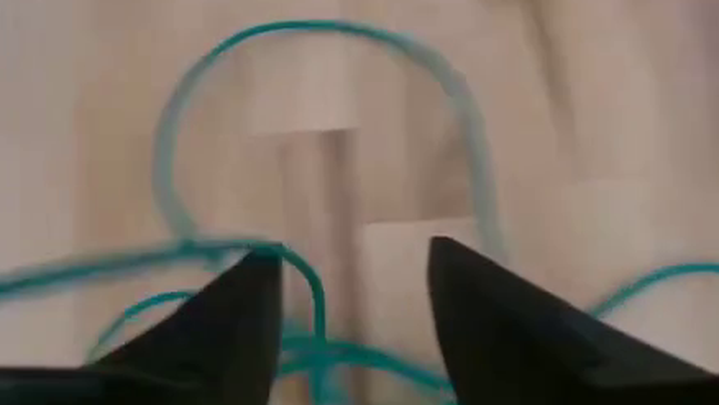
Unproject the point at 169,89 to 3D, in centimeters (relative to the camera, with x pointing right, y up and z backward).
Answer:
(-6.3, 3.8, -17.0)

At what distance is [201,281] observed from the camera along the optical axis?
0.161 metres

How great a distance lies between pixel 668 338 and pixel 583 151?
61 millimetres

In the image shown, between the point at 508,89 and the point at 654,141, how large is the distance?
0.162 feet

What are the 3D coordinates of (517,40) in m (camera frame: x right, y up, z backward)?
(0.053, 0.055, -0.182)

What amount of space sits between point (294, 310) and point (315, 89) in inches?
2.81

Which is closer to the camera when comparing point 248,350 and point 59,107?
point 248,350

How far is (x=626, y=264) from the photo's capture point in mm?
172

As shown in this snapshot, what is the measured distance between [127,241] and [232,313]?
10.7 centimetres

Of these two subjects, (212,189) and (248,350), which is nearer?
(248,350)

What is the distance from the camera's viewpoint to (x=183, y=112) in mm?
169

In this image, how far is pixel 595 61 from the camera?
18.2cm

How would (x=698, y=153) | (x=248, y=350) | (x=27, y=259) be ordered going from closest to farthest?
(x=248, y=350) < (x=27, y=259) < (x=698, y=153)

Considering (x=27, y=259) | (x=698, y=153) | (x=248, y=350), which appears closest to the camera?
(x=248, y=350)

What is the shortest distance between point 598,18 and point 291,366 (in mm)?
153

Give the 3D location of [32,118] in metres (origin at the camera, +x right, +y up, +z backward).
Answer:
(-0.109, 0.028, -0.165)

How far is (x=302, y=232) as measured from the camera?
0.166m

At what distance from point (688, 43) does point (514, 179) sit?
0.257 feet

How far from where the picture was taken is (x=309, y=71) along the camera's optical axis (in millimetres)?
175

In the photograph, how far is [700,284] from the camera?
172mm

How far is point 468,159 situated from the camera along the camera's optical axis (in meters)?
0.174

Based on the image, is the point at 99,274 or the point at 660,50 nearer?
the point at 99,274

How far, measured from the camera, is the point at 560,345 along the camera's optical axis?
0.066m
